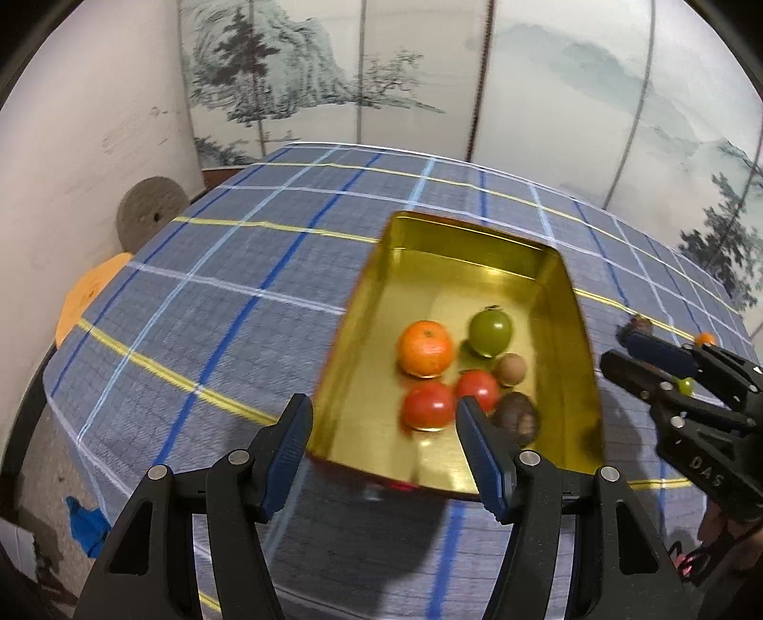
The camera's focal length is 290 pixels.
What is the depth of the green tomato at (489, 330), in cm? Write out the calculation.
Actual size ≈ 3.5 cm
Edges: (478, 313), (502, 352)
Size in pixels = sqrt((502 - 478)^2 + (352 - 313)^2) = 46 px
Distance from the camera = focal length * actual size / size in pixels = 290 * 3.5 / 46 = 22.1 cm
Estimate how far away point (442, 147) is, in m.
0.83
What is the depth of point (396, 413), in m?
0.19
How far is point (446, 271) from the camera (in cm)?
28.8
